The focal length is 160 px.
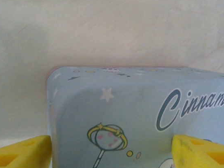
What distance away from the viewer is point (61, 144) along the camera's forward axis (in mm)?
65

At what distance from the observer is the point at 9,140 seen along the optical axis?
4.73 inches

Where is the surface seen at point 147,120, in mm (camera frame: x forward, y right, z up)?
(80, 18, -18)

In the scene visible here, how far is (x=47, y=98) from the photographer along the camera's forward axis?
4.56 inches

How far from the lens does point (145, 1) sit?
147 millimetres

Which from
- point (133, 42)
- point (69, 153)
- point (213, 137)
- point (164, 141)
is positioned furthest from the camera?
point (133, 42)

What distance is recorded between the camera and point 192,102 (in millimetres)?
92

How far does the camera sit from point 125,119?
2.93 inches

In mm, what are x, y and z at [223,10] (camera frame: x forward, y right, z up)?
(200, 140, 93)

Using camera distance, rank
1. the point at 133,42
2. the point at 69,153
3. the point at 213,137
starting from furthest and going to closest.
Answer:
the point at 133,42, the point at 213,137, the point at 69,153

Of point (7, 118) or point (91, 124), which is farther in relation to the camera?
point (7, 118)

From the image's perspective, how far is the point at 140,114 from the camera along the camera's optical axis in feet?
0.255

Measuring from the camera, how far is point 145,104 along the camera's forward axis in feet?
0.256

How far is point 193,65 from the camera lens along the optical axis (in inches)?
7.76

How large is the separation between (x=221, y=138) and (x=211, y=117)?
0.084 feet

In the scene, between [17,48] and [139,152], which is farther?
[17,48]

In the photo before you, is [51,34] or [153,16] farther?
[153,16]

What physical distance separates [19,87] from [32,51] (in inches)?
1.09

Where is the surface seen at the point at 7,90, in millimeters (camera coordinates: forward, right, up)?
(112, -75, -4)

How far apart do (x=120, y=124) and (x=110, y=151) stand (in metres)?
0.014

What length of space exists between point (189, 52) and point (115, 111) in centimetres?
15.5

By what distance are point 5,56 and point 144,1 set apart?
12.5 centimetres

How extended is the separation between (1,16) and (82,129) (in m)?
0.093
